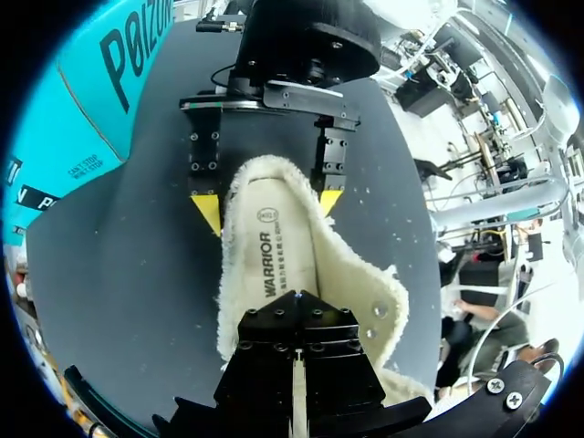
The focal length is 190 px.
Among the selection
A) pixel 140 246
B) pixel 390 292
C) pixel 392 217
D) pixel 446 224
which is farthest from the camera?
pixel 446 224

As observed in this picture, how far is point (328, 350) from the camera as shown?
6.3 centimetres

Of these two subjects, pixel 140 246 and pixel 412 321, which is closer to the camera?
pixel 140 246

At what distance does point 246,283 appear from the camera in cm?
13.4

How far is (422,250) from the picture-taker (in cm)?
26.4

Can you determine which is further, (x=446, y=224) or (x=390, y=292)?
(x=446, y=224)

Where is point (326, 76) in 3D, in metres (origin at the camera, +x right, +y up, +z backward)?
(0.018, 0.091, -0.092)

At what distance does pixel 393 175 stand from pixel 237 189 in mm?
234

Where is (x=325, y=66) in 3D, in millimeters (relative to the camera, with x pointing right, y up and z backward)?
(16, 91, -83)

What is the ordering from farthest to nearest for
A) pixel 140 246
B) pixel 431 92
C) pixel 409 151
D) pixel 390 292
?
pixel 431 92 > pixel 409 151 > pixel 140 246 > pixel 390 292

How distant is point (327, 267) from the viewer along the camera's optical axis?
12.8cm

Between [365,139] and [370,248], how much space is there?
6.27 inches

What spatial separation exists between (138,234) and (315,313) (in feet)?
0.538

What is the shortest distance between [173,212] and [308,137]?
0.170 m

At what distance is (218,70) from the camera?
18.4cm

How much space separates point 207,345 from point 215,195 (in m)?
0.135

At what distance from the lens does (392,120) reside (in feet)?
0.997

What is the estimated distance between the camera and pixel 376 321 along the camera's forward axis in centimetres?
9.7

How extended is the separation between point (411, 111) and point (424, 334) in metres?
2.249

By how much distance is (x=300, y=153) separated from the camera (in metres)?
0.206

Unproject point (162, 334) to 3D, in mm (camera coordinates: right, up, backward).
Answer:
(-124, -102, -124)

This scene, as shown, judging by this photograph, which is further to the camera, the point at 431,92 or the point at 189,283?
the point at 431,92

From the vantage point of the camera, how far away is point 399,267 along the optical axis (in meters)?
0.235
